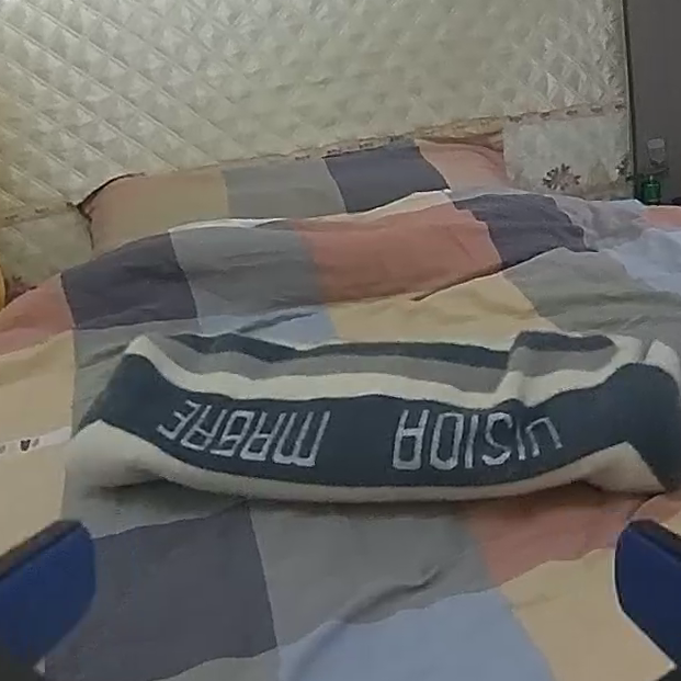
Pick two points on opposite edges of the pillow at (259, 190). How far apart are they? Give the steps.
True size ~ 70.5 cm
Edge pixels: (88, 218), (500, 152)
Size in pixels = sqrt((500 - 88)**2 + (218 - 152)**2) = 417 px
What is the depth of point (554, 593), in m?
0.49
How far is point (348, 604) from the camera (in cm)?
51.7
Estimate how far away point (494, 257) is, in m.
1.07
